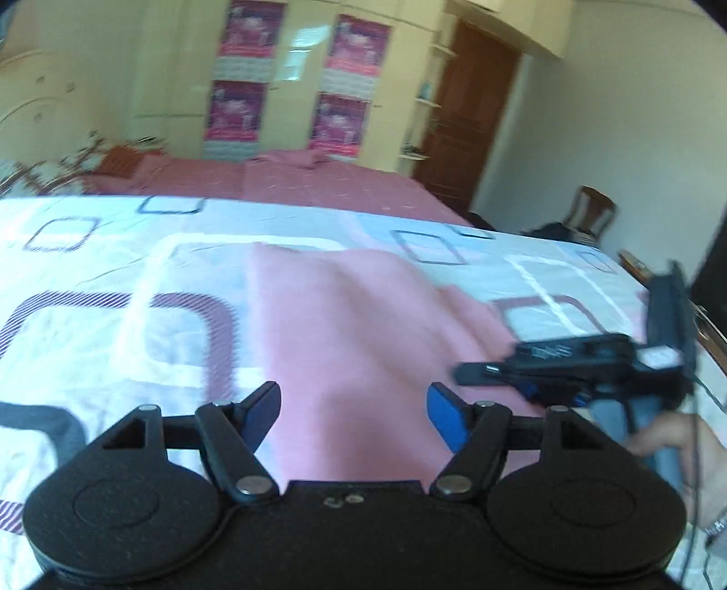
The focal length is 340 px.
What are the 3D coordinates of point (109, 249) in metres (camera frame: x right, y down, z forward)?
(-0.303, -0.072, 0.331)

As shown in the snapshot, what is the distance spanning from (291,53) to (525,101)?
237.1 centimetres

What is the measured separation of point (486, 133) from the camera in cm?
297.5

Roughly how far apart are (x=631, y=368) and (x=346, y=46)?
2.52 metres

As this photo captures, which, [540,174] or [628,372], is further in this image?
[540,174]

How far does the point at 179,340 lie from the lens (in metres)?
0.26

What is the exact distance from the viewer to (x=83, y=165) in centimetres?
103.6

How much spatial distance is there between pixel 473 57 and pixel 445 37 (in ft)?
1.20

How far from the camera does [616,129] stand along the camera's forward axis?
1.76m

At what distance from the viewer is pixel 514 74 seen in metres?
2.59

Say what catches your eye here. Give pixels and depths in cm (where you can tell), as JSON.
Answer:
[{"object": "patterned bedsheet", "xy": [112, 282], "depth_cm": 28.5}, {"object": "brown door", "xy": [468, 118], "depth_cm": 283.4}, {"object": "pink knit garment", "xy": [346, 327]}, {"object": "pink cover", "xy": [282, 182], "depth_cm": 138.6}, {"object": "chair", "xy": [590, 218], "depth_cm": 209.3}]

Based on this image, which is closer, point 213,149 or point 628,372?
point 628,372

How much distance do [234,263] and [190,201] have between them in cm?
21.0

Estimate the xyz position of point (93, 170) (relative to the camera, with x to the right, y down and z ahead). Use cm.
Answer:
(-115.6, -60.8, 106.5)

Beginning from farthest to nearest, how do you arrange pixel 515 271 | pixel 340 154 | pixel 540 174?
pixel 540 174 → pixel 340 154 → pixel 515 271

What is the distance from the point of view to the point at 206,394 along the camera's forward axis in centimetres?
22.1

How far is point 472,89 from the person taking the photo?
2.64 m

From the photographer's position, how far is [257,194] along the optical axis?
1235 millimetres
